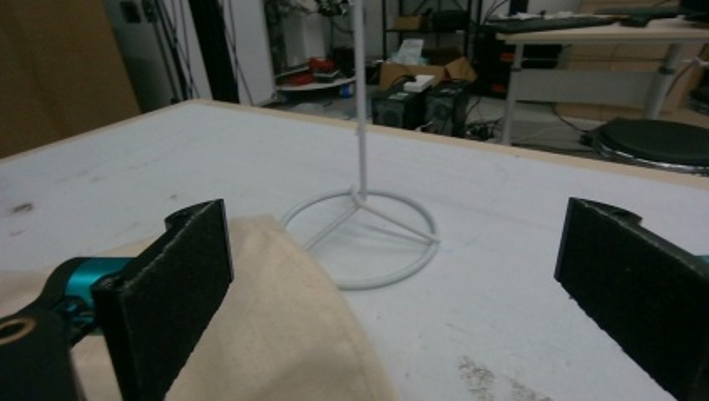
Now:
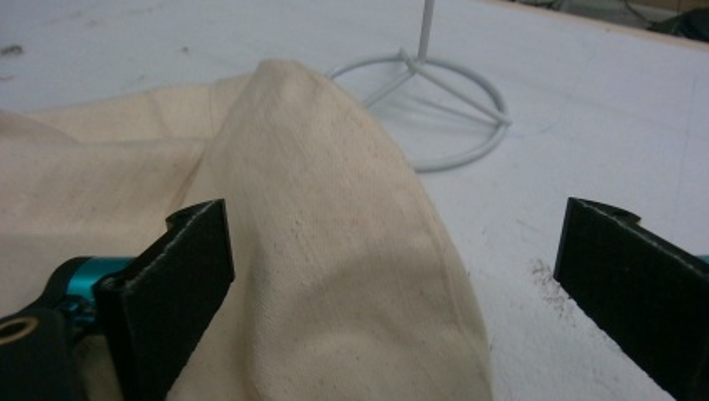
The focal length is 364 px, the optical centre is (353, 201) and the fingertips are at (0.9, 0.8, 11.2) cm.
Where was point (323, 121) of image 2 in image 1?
[271, 265]
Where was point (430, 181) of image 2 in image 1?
[376, 296]
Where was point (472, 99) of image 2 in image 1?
[406, 224]
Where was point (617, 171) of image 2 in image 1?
[527, 273]
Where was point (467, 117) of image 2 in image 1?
[406, 238]
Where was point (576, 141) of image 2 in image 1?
[494, 251]
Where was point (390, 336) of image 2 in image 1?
out of view
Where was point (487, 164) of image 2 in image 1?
[422, 277]
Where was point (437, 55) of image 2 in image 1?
[381, 187]
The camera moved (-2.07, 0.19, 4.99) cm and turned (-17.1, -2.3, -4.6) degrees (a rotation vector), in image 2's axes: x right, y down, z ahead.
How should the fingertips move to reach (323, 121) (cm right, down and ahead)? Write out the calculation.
Same point in image 1: (271, 265)
Lens distortion: small
Corrected for the turn = (271, 265) rotated by (17.1, 2.3, 4.6) degrees = (286, 149)
Disparity in x = 286 - 323 = -37 px
Pixels from centre = 286 - 353 = -67 px
Depth = (focal length * move right - pixels from centre * move ahead) / disparity = (364 * (-2.07) - (-67) * 4.99) / (-37) = (-753.48 - (-334.33)) / (-37) = -419.15 / (-37) = 11.3 cm
Right of the camera = (x - centre x) * depth / focal length = (323 - 353) * 11.3 / 364 = -0.9 cm
Down from the camera = (y - centre y) * depth / focal length = (121 - 201) * 11.3 / 364 = -2.5 cm
From the fingertips = (right, down, depth) - fingertips = (-0.9, -2.5, 11.3) - (0.9, 0.8, 11.2) = (-1.8, -3.3, 0.1) cm
Between the fingers? no
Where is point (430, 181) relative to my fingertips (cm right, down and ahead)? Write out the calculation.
Same point in image 1: (376, 296)
Lens distortion: small
Corrected for the turn = (376, 296) rotated by (17.1, 2.3, 4.6) degrees = (387, 188)
Disparity in x = 387 - 430 = -43 px
Pixels from centre = 387 - 353 = 34 px
Depth = (focal length * move right - pixels from centre * move ahead) / disparity = (364 * (-2.07) - 34 * 4.99) / (-43) = (-753.48 - 169.66) / (-43) = -923.14 / (-43) = 21.5 cm
Right of the camera = (x - centre x) * depth / focal length = (430 - 353) * 21.5 / 364 = 4.5 cm
Down from the camera = (y - centre y) * depth / focal length = (181 - 201) * 21.5 / 364 = -1.2 cm
From the fingertips = (right, down, depth) - fingertips = (4.5, -1.2, 21.5) - (0.9, 0.8, 11.2) = (3.6, -2.0, 10.3) cm
Between the fingers? no
